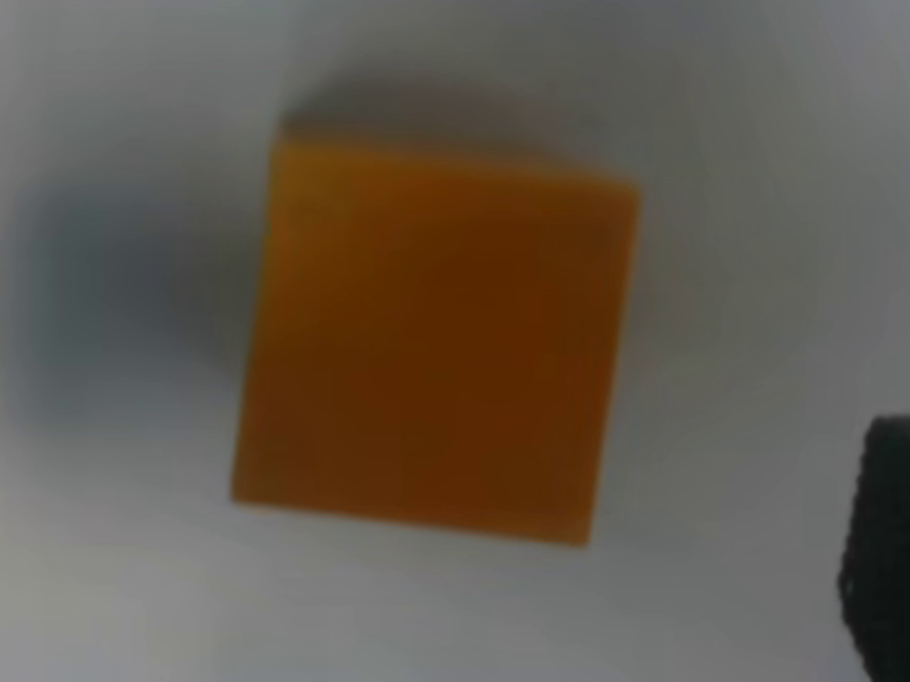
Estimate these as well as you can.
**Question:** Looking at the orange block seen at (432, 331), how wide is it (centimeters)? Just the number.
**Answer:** 4.0

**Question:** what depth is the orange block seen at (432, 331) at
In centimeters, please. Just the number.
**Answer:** 13.7

